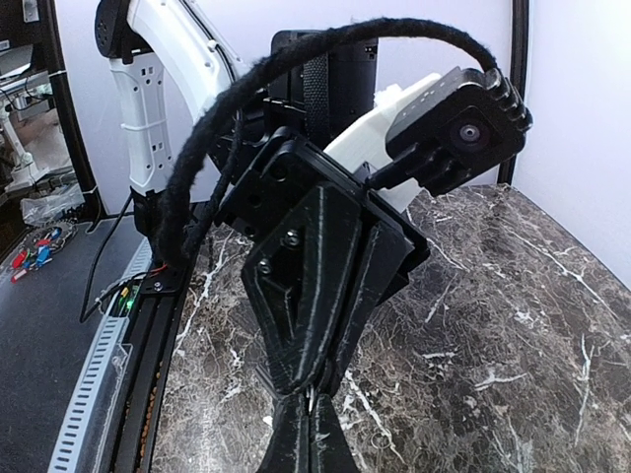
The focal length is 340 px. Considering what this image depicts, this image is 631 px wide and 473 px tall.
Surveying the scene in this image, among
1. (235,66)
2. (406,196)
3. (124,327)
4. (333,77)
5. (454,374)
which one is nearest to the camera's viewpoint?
(406,196)

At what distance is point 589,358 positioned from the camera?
0.301 m

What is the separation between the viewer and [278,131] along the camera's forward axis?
0.150m

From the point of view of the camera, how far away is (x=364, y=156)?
155mm

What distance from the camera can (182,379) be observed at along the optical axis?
34.8 centimetres

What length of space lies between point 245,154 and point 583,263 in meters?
0.576

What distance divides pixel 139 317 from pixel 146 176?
0.198m

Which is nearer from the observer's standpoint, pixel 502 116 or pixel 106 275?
pixel 502 116

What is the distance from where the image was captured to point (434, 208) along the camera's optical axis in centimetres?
64.1

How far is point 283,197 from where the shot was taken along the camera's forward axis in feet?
0.491

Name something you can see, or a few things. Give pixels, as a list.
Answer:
- thick black cable (288, 57)

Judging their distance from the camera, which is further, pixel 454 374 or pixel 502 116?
pixel 454 374

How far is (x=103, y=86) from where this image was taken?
563mm

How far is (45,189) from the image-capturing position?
972 millimetres

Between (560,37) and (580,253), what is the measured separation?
1.427ft

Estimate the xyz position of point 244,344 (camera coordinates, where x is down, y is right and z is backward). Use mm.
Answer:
(130, -75, -392)

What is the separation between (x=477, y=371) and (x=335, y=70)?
1.101 ft

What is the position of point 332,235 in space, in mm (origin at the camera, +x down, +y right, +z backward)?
(-1, 10, -125)
